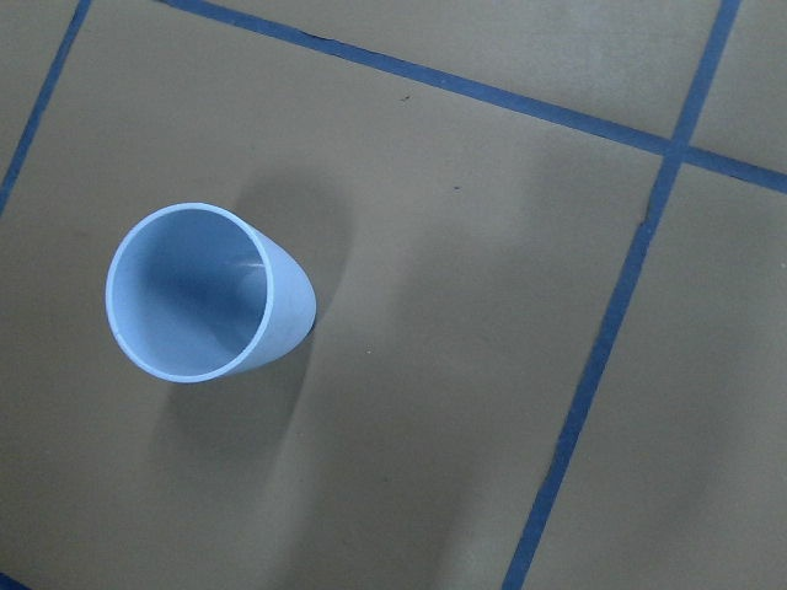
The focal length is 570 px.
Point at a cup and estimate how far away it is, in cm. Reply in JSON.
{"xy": [209, 301], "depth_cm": 33.2}
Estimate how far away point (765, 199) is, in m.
0.312
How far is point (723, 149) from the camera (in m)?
0.318
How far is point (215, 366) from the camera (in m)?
0.283
